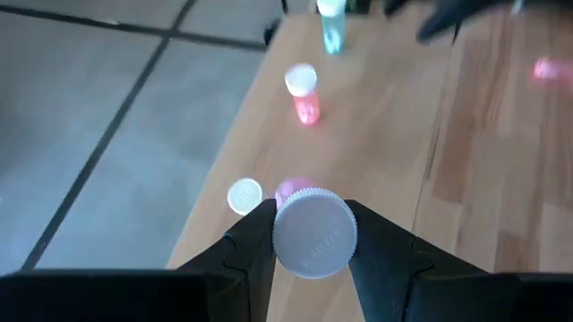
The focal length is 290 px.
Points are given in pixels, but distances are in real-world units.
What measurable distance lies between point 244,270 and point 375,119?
253 millimetres

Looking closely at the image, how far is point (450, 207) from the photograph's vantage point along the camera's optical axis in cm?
37.7

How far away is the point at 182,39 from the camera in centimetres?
183.7

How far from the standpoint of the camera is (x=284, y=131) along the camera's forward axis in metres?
0.298

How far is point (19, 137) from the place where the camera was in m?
1.761

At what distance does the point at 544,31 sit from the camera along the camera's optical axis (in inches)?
17.61

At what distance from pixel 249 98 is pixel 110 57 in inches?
80.28

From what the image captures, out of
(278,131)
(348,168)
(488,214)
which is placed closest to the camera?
(348,168)

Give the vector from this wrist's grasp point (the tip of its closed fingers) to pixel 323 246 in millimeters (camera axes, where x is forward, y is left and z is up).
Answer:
(-24, 0, -5)

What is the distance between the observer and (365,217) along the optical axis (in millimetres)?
88

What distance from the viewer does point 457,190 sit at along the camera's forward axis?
384mm

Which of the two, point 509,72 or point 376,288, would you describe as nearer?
point 376,288

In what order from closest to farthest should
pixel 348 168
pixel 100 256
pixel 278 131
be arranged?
pixel 348 168 < pixel 278 131 < pixel 100 256

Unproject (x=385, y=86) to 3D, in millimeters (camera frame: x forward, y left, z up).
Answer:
(296, -99, 79)

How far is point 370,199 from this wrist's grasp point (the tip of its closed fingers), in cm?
15.9

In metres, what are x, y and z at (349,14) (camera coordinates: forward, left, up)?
(0.343, -0.073, 0.177)

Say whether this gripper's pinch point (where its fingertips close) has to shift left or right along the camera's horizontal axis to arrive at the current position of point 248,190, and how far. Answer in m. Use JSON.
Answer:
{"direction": "left", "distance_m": 0.039}

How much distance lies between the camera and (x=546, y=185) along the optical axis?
0.365 meters

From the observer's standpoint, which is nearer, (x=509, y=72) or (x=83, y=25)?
(x=509, y=72)

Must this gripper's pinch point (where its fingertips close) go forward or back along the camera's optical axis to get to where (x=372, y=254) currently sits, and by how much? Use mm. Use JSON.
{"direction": "back", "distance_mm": 30}

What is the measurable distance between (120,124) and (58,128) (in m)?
0.434

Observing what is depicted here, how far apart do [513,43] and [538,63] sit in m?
0.050

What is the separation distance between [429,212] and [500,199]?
8.9 centimetres

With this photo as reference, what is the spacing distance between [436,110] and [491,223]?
190 millimetres

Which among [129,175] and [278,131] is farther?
[129,175]

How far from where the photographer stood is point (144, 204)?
1.412 m

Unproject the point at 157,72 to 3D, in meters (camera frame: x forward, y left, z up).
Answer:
(1.757, 0.800, 0.552)
